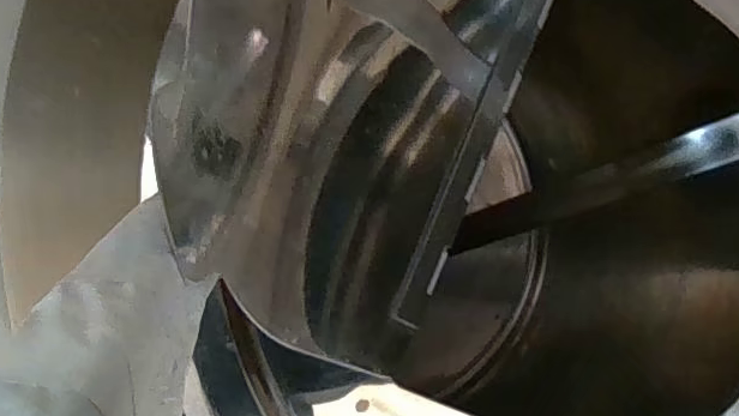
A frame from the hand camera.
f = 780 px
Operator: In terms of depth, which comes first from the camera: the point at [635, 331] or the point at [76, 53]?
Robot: the point at [76, 53]
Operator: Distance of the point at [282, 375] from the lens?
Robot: 18.5 centimeters
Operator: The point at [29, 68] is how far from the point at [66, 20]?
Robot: 1.3 centimeters
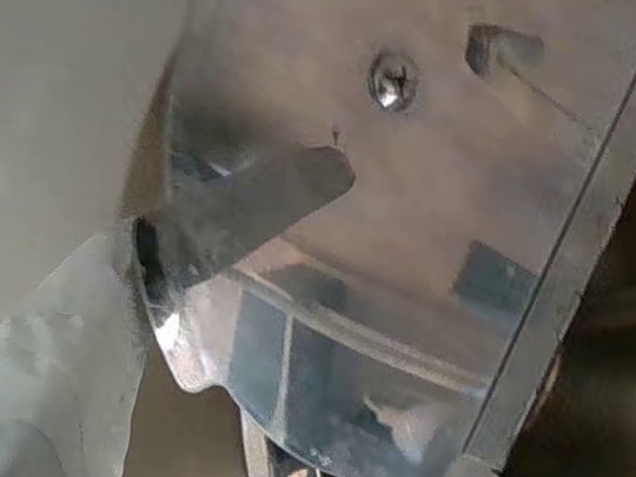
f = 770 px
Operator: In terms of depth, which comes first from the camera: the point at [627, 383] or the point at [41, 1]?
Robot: the point at [41, 1]
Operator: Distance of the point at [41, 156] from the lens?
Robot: 15.5 centimeters
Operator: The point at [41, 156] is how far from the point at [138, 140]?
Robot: 1.9 centimeters
